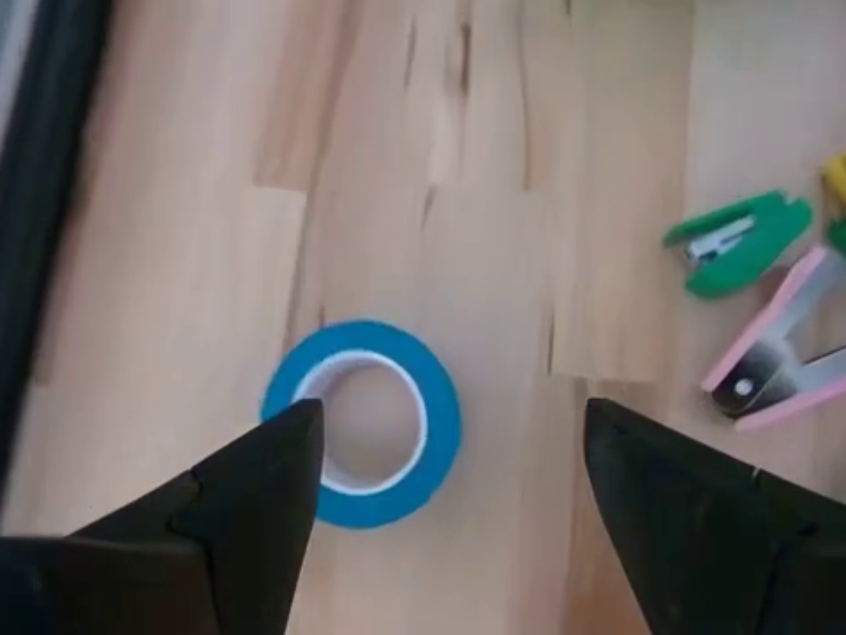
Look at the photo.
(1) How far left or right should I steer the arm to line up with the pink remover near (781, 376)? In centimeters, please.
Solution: right 10.1
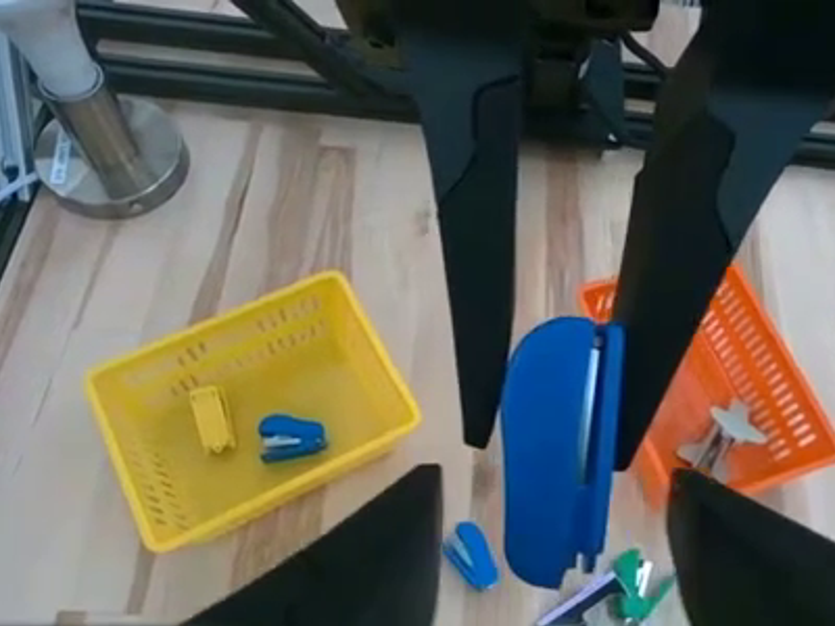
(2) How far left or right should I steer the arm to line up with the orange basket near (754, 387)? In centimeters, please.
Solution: right 16.0
